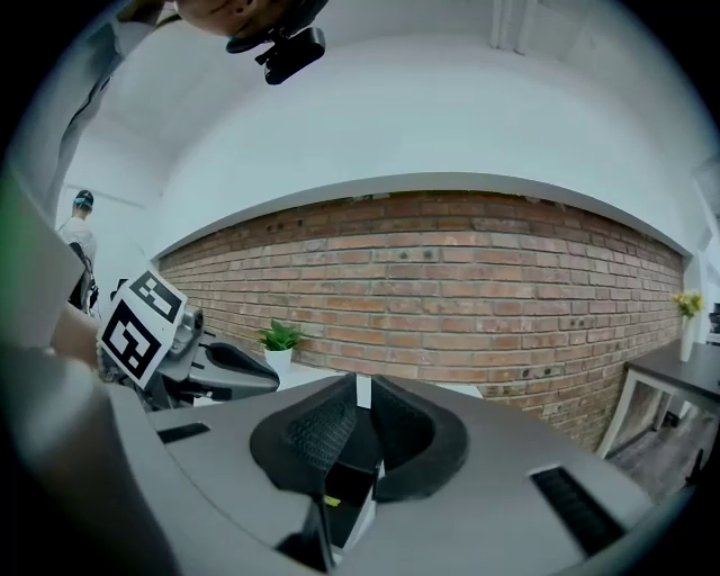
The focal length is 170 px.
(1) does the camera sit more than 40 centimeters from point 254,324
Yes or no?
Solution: Yes.
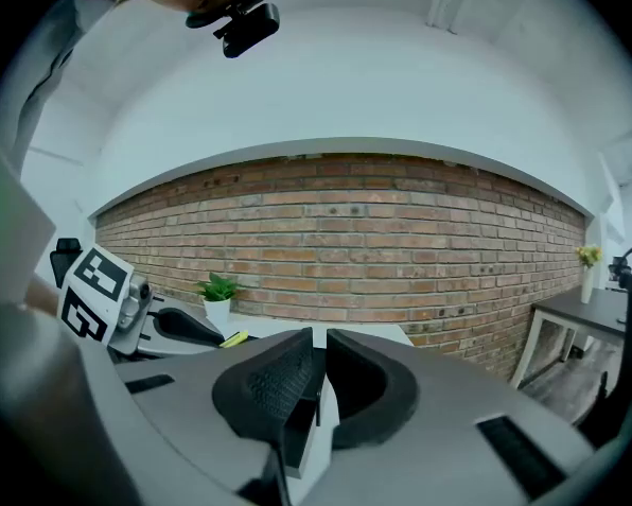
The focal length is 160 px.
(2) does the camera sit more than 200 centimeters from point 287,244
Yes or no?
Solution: No.
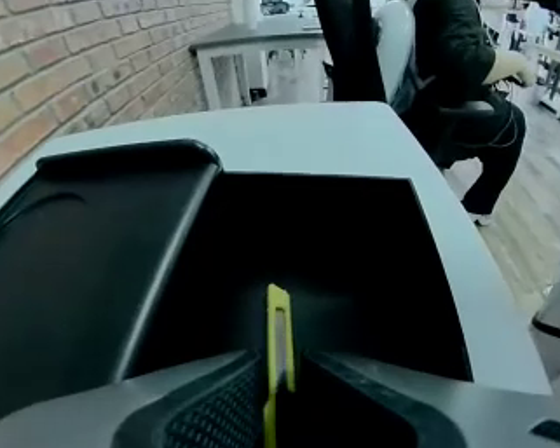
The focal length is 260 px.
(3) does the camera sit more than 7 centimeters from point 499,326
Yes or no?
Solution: Yes.
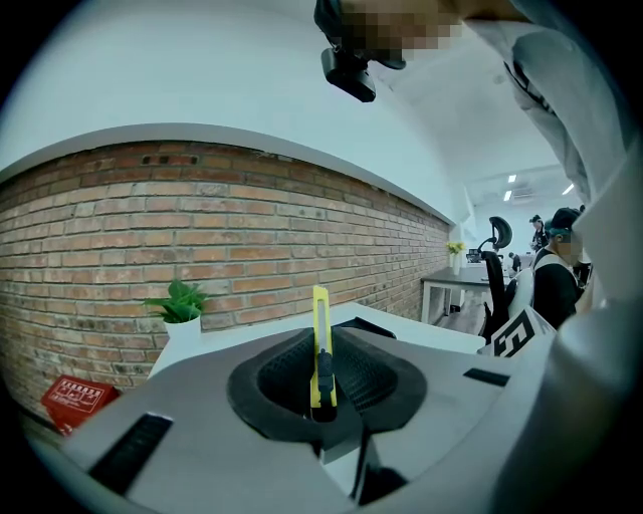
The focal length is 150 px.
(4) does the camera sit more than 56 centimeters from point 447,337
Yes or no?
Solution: No.
